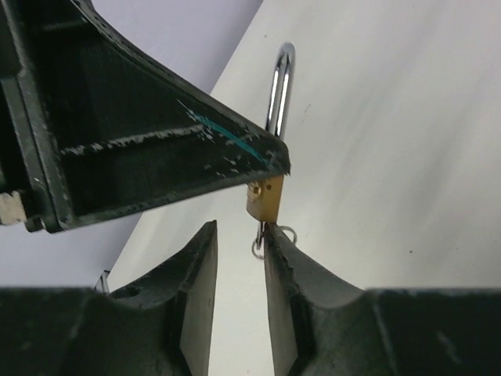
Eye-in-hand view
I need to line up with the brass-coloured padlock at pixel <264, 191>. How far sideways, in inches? 0.4 inches to the right
